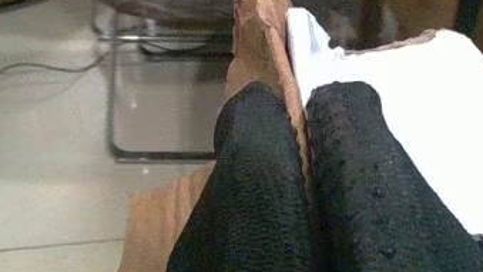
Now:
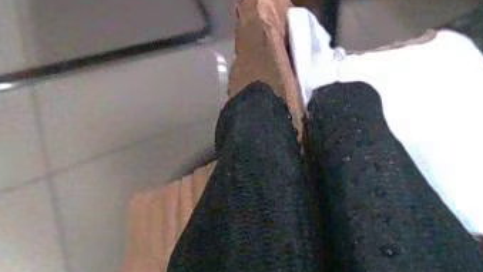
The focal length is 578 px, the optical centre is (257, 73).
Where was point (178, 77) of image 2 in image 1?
hidden
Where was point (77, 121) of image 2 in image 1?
hidden
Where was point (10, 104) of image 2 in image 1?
[164, 176]
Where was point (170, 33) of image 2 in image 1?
hidden
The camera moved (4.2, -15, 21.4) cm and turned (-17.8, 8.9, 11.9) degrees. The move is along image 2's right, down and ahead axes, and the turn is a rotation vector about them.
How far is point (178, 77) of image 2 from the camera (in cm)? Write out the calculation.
Same point in image 1: hidden, so can't triangulate
Depth ≈ 96.0 cm
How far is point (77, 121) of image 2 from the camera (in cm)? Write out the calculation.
Same point in image 1: hidden, so can't triangulate
Depth ≈ 92.1 cm
